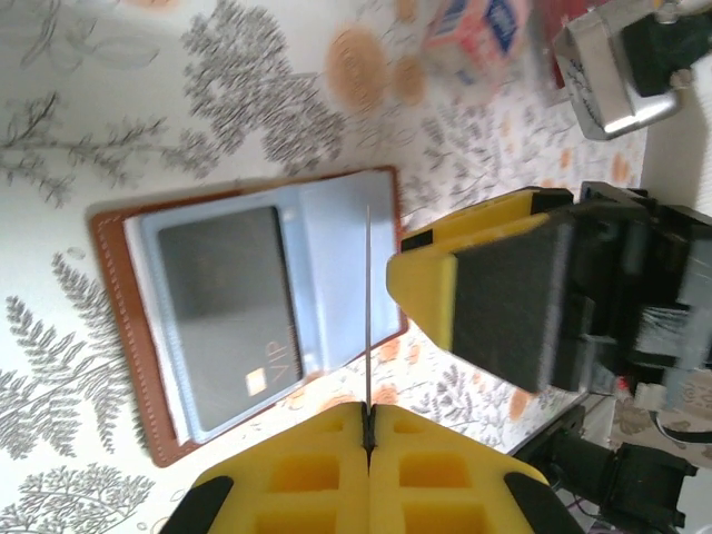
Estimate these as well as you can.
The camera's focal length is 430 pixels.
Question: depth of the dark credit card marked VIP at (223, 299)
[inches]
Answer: 6.9 in.

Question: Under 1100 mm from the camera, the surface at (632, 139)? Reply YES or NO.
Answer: YES.

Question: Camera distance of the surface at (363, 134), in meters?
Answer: 0.230 m.

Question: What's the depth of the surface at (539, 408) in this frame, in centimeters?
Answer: 48.3 cm.

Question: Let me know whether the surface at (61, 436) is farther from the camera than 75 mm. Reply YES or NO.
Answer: YES.

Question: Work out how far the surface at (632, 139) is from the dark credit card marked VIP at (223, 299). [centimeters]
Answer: 61.6 cm.

